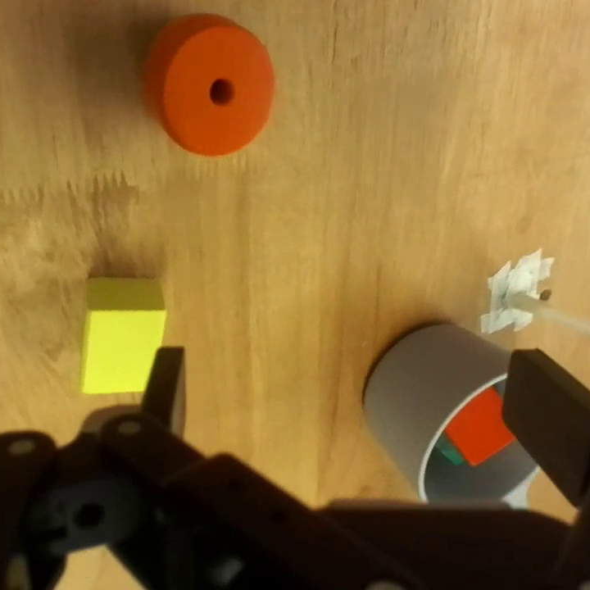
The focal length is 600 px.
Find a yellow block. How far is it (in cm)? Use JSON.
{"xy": [125, 301], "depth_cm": 21.4}
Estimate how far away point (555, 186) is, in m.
0.303
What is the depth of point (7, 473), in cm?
10.0
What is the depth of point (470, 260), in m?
0.303
